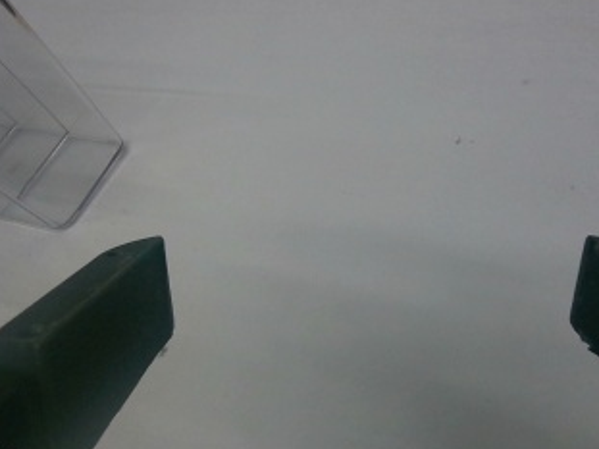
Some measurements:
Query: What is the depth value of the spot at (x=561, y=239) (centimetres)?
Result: about 15.0 centimeters
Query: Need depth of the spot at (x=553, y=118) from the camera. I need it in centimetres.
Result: about 18.2 centimeters
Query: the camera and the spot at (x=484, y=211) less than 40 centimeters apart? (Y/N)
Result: Y
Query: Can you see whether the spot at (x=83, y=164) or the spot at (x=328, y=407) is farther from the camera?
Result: the spot at (x=83, y=164)
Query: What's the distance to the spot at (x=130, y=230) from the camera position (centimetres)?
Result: about 19.8 centimeters
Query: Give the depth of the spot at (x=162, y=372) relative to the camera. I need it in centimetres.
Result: about 15.5 centimeters
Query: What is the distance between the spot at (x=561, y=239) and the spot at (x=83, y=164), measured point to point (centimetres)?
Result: about 22.6 centimeters
